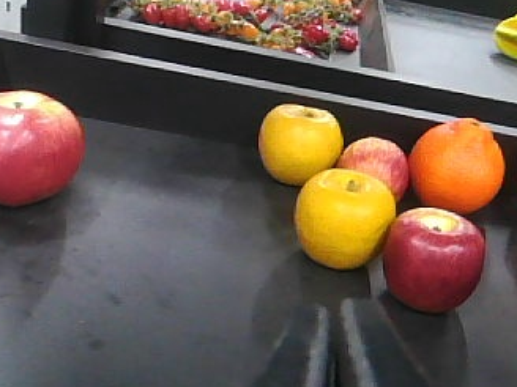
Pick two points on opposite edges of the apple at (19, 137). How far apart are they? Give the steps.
Actual size ≈ 9.2 cm
Edges: (19, 90), (19, 205)
Apparent size = 205 - 90 = 115 px
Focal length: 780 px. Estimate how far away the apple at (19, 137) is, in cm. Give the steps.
Depth = focal length * actual size / apparent size = 780 * 9.2 / 115 = 62.4 cm
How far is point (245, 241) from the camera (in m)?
0.661
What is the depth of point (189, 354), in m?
0.515
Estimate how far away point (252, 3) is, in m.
1.290
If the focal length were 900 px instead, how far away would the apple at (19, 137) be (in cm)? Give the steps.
Depth = focal length * actual size / apparent size = 900 * 9.2 / 115 = 72.0 cm
